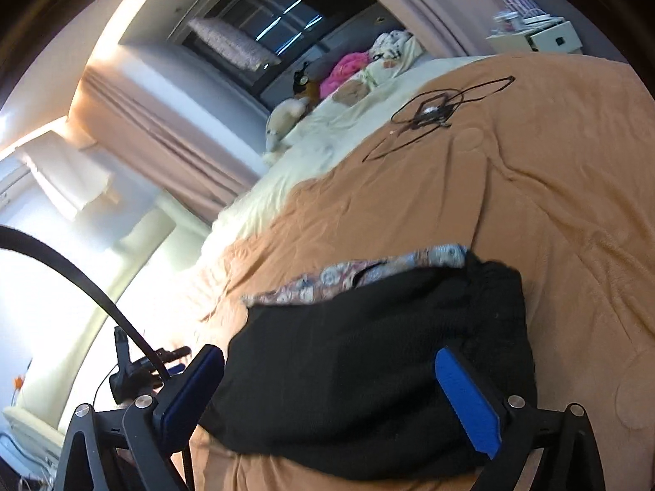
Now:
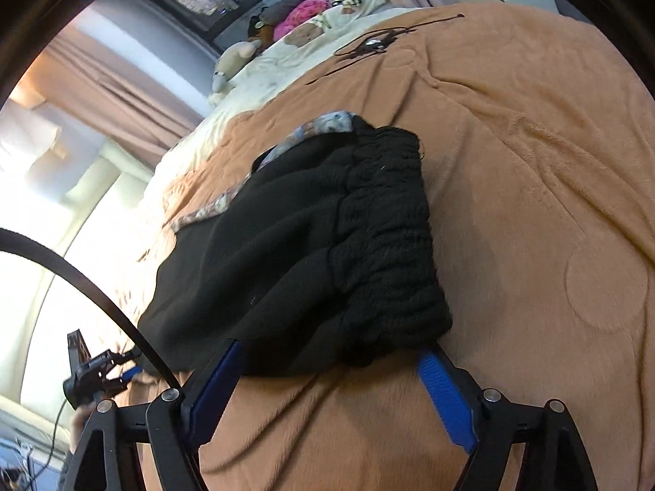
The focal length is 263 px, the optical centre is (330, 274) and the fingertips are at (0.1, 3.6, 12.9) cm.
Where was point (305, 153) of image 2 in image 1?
[415, 279]
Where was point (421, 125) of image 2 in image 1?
[506, 234]
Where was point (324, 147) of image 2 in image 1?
[435, 276]
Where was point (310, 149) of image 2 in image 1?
[421, 276]
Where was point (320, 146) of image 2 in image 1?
[431, 275]
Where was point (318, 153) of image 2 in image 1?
[428, 281]
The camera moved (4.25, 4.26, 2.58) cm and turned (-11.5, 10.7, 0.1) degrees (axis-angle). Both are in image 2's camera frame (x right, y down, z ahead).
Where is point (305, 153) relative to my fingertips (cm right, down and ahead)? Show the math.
Match in image 1: (415, 279)
Lens distortion: too large to triangulate
Depth by eye ≈ 14.0 cm
Right of the camera ≈ -1.4 cm
Down from the camera ≈ -7.0 cm
From the fingertips = (right, down, depth) - fingertips = (-1.4, -7.0, 14.0) - (0.1, 3.6, 12.9) = (-1.5, -10.6, 1.1) cm
Between the fingers? no
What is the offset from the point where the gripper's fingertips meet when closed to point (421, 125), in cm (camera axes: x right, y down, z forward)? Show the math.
Match in image 1: (506, 234)
Lens distortion: too large to triangulate
Depth by eye ≈ 19.0 cm
Right of the camera ≈ 7.9 cm
Down from the camera ≈ -12.9 cm
From the fingertips = (right, down, depth) - fingertips = (7.9, -12.9, 19.0) - (0.1, 3.6, 12.9) = (7.8, -16.5, 6.1) cm
Between the fingers? no
